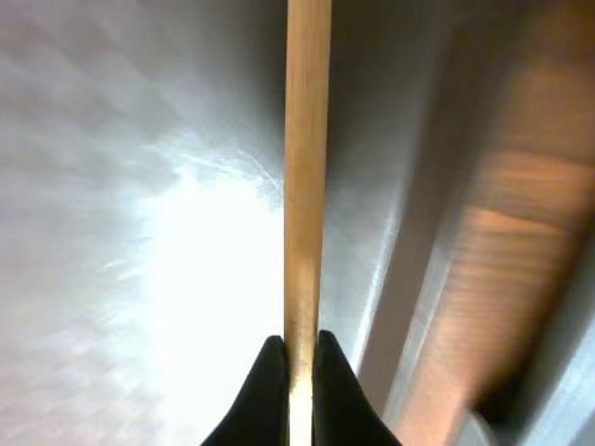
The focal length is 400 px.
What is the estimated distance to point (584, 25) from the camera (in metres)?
0.10

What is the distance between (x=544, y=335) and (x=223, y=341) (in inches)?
4.55

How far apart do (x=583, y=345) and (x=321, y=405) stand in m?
0.12

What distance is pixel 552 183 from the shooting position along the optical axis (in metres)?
0.12

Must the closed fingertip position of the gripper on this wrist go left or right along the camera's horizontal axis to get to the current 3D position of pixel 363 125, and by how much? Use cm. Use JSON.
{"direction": "right", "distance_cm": 2.0}

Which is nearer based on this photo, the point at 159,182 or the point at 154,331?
the point at 159,182

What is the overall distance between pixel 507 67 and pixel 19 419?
0.722ft

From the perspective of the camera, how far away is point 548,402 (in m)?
0.15

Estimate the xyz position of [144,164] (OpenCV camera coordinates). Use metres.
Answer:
(-0.044, -0.017, 0.116)

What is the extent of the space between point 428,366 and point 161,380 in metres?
0.10

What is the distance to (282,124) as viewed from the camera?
110mm

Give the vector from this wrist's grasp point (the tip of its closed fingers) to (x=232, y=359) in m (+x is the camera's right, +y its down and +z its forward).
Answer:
(-0.023, 0.017, 0.055)

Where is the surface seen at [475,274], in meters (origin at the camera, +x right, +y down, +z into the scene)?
(0.058, 0.017, 0.133)

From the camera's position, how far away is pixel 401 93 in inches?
4.20

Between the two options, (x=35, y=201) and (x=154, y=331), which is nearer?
(x=35, y=201)

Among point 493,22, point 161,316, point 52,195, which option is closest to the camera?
point 493,22

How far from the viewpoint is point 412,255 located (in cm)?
12.9

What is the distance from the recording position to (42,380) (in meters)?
0.16

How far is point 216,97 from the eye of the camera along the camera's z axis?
0.351 ft

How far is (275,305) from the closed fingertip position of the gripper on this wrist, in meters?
0.04

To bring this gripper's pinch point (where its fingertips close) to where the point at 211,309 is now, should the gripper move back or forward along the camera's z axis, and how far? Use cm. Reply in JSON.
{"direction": "forward", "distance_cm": 4.4}

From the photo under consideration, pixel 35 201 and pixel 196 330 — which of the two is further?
pixel 196 330

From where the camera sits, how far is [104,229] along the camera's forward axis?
12.5cm

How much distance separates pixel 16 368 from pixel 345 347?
127 mm

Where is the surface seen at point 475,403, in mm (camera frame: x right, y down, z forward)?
(70, 71, 160)

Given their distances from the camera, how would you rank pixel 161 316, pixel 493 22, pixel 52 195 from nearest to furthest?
pixel 493 22
pixel 52 195
pixel 161 316
